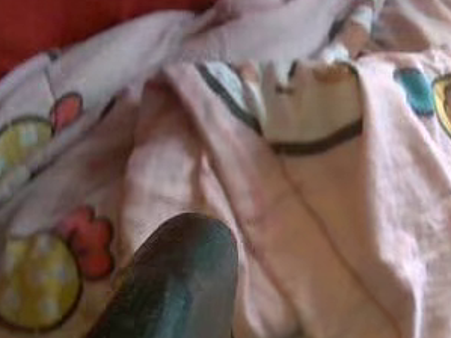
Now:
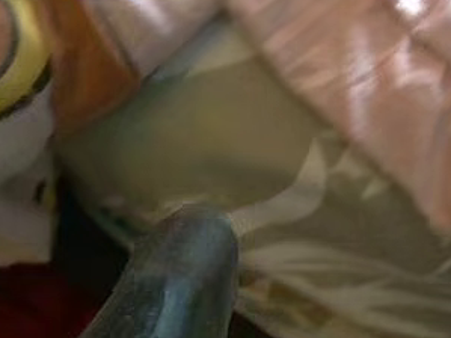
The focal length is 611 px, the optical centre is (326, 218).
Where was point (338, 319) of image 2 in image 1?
out of view
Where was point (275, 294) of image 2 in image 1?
out of view
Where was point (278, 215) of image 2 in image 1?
out of view
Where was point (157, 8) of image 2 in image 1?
[262, 327]
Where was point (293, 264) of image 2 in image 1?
out of view
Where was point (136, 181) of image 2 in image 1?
out of view
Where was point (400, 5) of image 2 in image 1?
out of view
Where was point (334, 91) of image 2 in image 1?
out of view
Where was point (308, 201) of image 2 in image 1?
out of view
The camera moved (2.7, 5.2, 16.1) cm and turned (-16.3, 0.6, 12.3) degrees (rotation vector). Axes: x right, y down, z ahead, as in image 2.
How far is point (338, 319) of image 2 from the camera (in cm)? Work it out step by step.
Same point in image 1: out of view, so can't triangulate
Estimated depth ≈ 39.2 cm
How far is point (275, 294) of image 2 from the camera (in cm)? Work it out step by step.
Same point in image 1: out of view, so can't triangulate
Estimated depth ≈ 39.0 cm
